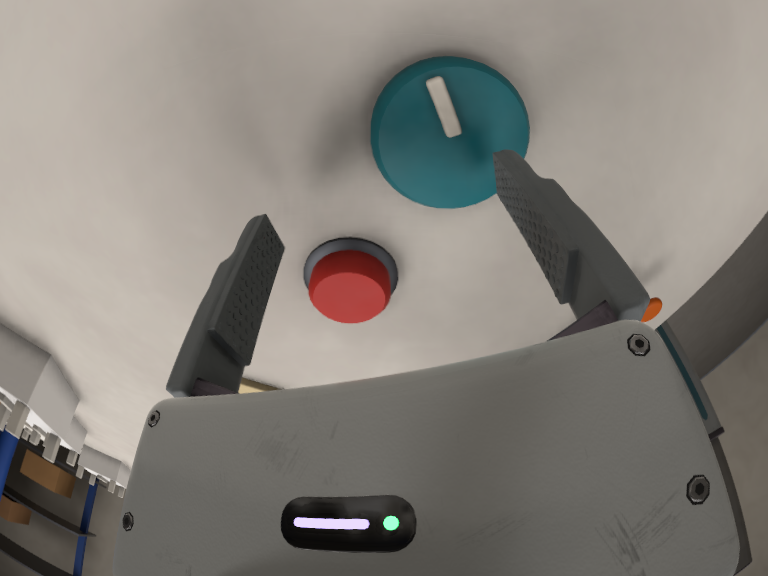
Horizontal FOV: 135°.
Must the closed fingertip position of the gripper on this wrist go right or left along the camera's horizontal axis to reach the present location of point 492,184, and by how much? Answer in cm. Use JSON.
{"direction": "right", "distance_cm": 5.9}

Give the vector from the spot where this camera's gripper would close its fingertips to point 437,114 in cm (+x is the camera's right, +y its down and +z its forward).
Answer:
(2.6, -4.1, -0.7)

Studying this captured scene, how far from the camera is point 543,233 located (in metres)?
0.09

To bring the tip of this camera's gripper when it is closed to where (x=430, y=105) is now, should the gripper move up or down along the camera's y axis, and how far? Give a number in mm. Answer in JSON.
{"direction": "up", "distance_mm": 44}

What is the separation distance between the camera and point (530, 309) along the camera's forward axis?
0.863ft

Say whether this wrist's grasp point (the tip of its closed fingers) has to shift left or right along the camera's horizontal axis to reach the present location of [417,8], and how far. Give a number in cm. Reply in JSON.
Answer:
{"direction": "right", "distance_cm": 1.8}

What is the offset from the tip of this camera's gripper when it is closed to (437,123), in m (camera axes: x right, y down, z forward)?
(0.027, -0.038, -0.004)

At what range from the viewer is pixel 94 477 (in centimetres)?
82.0

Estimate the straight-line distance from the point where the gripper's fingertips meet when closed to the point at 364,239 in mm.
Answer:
69

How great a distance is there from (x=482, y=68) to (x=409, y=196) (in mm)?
76

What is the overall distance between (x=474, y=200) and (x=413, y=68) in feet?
0.25

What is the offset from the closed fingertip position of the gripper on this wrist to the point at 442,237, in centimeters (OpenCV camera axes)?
(4.0, 0.6, 6.9)

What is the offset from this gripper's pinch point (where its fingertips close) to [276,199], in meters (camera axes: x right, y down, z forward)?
(-0.064, -0.015, 0.045)

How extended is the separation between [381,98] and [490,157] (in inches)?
2.40

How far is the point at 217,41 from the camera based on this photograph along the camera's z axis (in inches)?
4.61

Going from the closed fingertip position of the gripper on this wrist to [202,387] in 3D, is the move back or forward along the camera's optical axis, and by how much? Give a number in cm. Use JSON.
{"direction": "back", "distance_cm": 6.1}

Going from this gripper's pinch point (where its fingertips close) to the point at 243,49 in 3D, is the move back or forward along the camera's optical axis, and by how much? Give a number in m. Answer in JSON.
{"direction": "back", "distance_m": 0.018}

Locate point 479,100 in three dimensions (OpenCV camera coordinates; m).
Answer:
(0.044, -0.086, 0.128)

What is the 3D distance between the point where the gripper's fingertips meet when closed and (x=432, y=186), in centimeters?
3.5

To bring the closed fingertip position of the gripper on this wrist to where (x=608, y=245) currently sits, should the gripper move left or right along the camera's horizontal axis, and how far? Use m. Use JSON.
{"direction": "right", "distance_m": 0.060}
